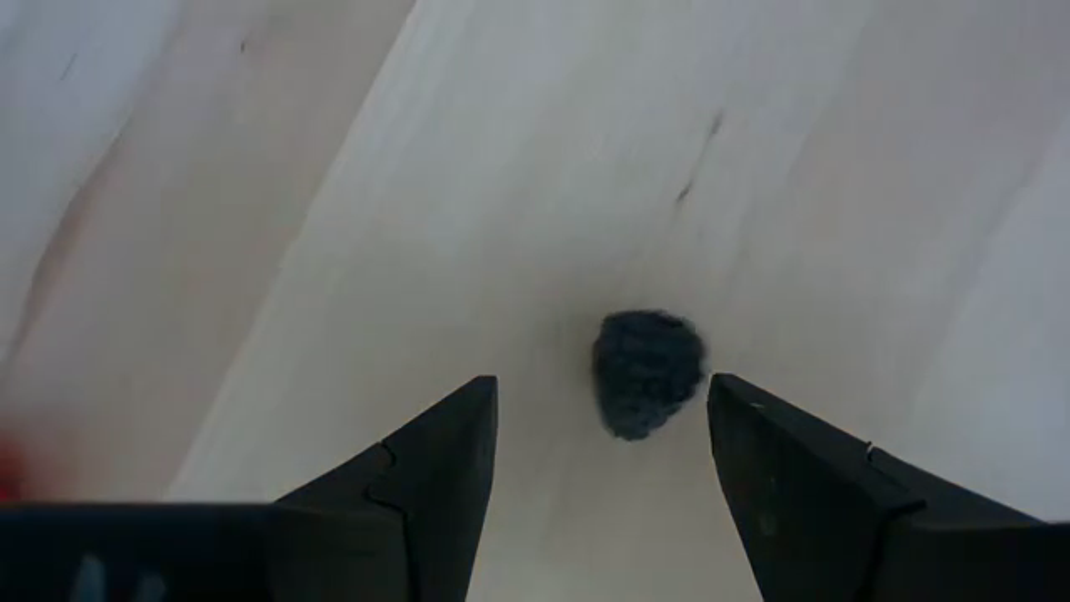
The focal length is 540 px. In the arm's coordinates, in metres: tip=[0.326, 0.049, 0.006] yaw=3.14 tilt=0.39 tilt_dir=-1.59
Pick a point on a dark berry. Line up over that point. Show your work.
Dark berry: pixel (647, 372)
Going straight down, the gripper lands at: (588, 399)
Offset right in the picture: about 0.011 m
Offset up in the picture: about 0.006 m
Picture right, in the arm's axes = (cos(yaw), sin(yaw)) = (cos(3.14), sin(3.14)) = (-1.000, 0.002)
Picture up, in the arm's axes = (-sin(yaw), cos(yaw)) = (-0.002, -1.000)
Move = offset right * picture right + offset up * picture up = 0.011 * (-1.000, 0.002) + 0.006 * (-0.002, -1.000) = (-0.011, -0.006) m
New position = tip + move = (0.326, 0.049) + (-0.011, -0.006) = (0.315, 0.043) m
Distance to move = sqrt((-0.011)^2 + (-0.006)^2) = 0.013 m
Already lined up (within 0.02 m)? 0.013 < 0.02, so yes
